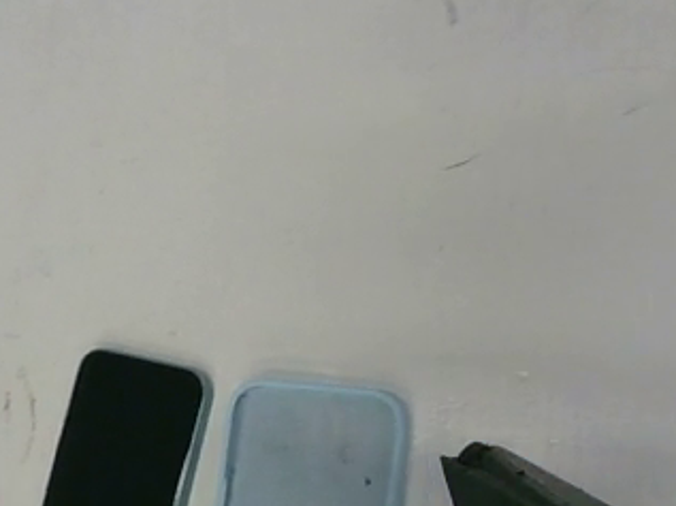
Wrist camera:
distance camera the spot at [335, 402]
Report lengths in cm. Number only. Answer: 33.7
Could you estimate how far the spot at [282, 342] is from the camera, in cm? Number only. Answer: 35.6
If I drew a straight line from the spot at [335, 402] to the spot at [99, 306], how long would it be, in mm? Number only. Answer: 133
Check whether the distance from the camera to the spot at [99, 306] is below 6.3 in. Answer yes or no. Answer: No
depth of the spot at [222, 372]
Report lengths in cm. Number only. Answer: 36.2
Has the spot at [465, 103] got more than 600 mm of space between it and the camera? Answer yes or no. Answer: No
